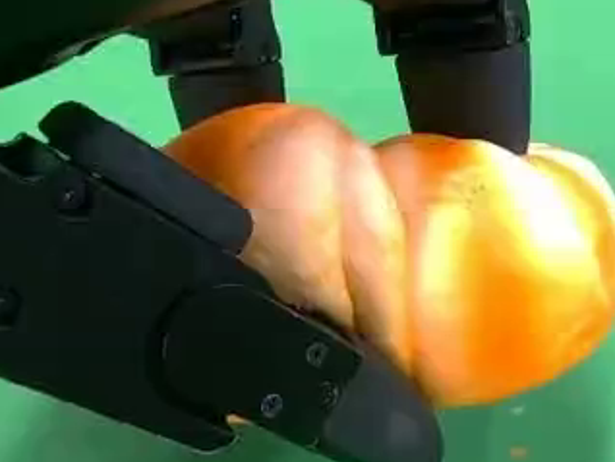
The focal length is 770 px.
Please tell me whether pixel (111, 424) or the bread at (457, 256) is farther from the camera.
pixel (111, 424)
Straight-line distance, pixel (306, 227) to the bread at (457, 256)? In mm, please. Leave out the unit.
29
How far back from the lens is pixel (598, 321)? In mm, please. Leave out the unit.
136
